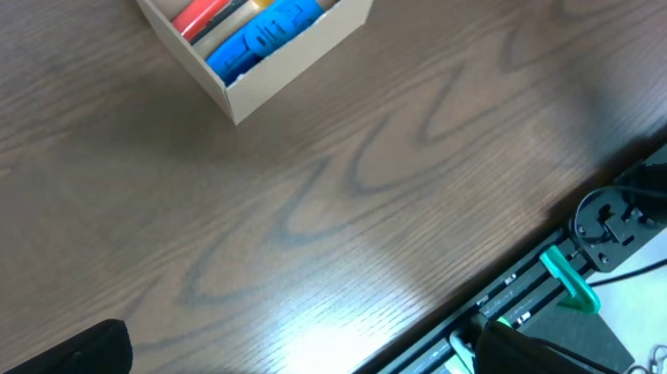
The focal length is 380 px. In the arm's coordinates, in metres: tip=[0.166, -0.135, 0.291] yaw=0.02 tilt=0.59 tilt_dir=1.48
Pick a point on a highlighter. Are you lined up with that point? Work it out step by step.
Highlighter: at (290, 21)
Spot straight below the gripper: (278, 276)
Offset right in the image ≈ 0.008 m
Offset up in the image ≈ 0.266 m
Image right, in the arm's axes = (cos(yaw), sin(yaw)) = (cos(0.02), sin(0.02)) = (1.000, 0.020)
Image up, in the arm's axes = (-sin(yaw), cos(yaw)) = (-0.020, 1.000)
Move = offset right * image right + offset up * image up = 0.008 * (1.000, 0.020) + 0.266 * (-0.020, 1.000) = (0.003, 0.266) m
Goal = tip + move = (0.166, -0.135) + (0.003, 0.266) = (0.169, 0.131) m
Distance to move = sqrt(0.003^2 + 0.266^2) = 0.266 m
Lined up (within 0.02 m)? 0.266 >= 0.02, so no
